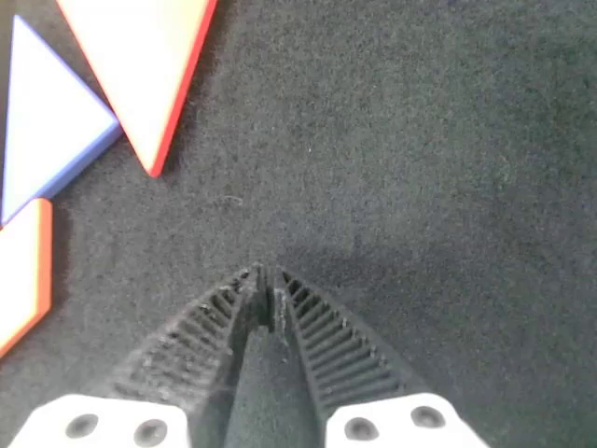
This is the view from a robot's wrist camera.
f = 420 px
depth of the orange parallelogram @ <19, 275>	5.0 in
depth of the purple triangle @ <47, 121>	5.1 in
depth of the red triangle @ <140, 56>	5.3 in
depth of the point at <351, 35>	5.5 in
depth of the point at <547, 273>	5.3 in
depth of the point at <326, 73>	5.5 in
